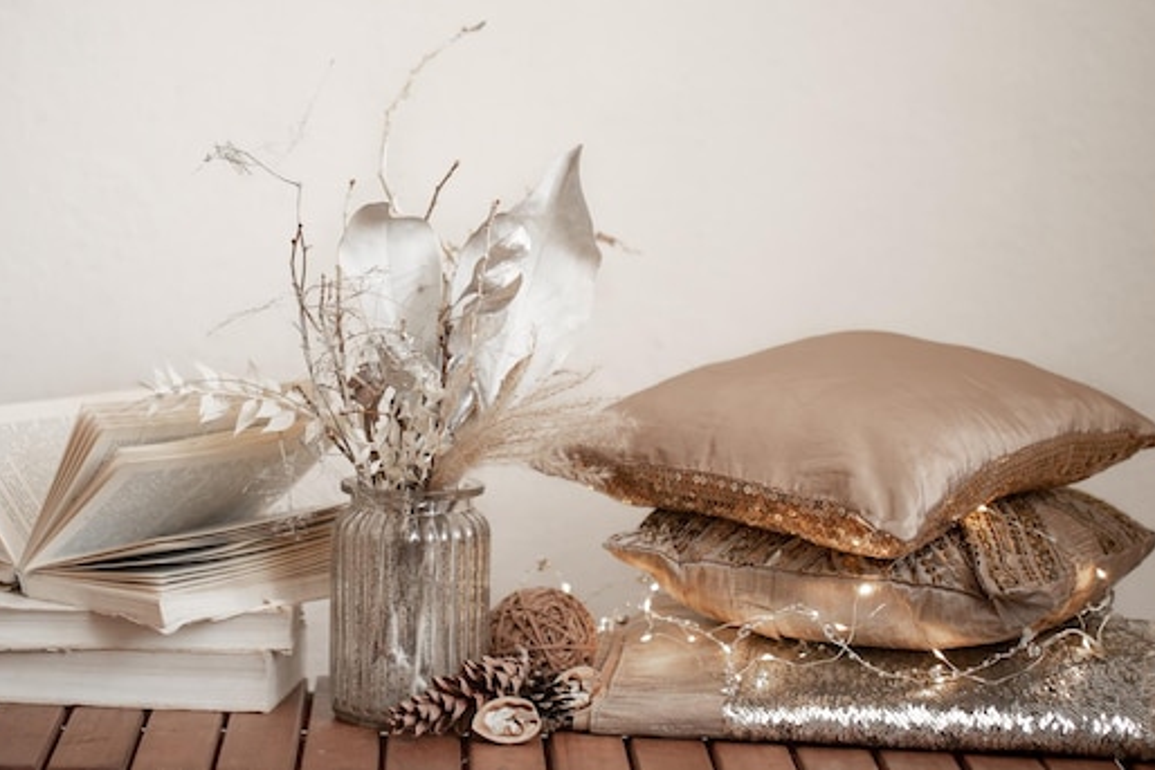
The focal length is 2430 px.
Input: I need to know if the dried flower arrangement is closer than 0.7 meters to the camera.
Output: No
Input: Distance between the open book located at (124, 512) and the white book cover located at (122, 676) please
In m, please.
Output: 0.10 meters
Input: Compute the depth of the book page located at (176, 490) in camera coordinates. In m, please.
Output: 1.43 meters
Input: Can you tell how far point (183, 261) is from the camera (m)?
Output: 1.72 meters
Input: Depth to the open book located at (124, 512), please. In m, please.
Output: 1.43 meters
Input: Which has the larger distance to the camera, the glass vase located at (405, 596) or point (322, 198)?
Output: Point (322, 198)
Input: Depth of the textured decorative pillow located at (859, 441) from the viewer (m)?
Output: 1.39 meters
Input: In this picture, how far from the camera is the white book cover located at (122, 676) (m)?
Output: 1.42 meters
